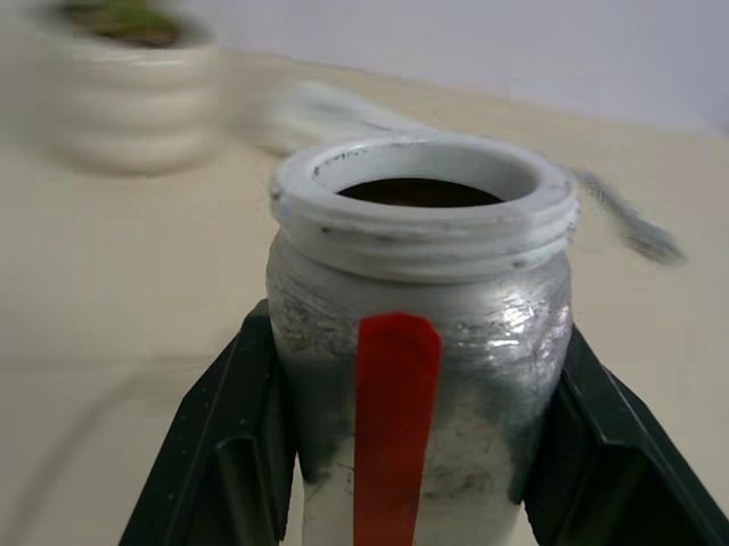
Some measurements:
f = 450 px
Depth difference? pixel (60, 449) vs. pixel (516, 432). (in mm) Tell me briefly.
79 millimetres more distance.

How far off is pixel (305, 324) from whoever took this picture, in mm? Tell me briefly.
Close to 61 millimetres.

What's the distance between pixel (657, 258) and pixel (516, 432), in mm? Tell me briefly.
Around 318 millimetres, point to point.

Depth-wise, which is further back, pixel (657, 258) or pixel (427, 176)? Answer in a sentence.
That would be pixel (657, 258).

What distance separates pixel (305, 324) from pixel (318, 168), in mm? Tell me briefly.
Looks like 23 millimetres.

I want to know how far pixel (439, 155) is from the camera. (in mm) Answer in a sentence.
The depth is 72 millimetres.

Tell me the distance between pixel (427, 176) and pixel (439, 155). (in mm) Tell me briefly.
Estimated: 4 millimetres.

